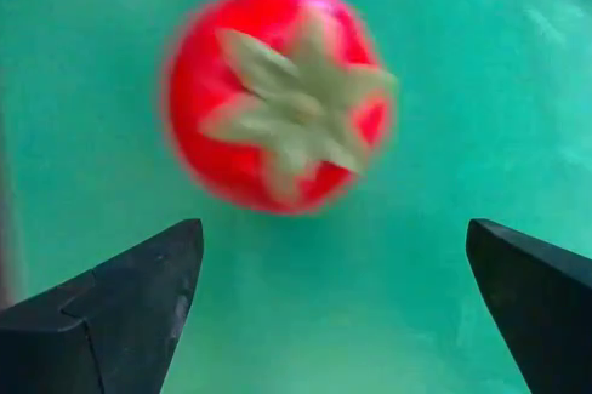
For the tomato, what's the left/right correction for the gripper? Give it in cm. No need to be exact.
Answer: 2 to the left
By how much should the gripper move forward to bring its tips level with the tomato? Give it in cm. No need to be exact.
Answer: 1
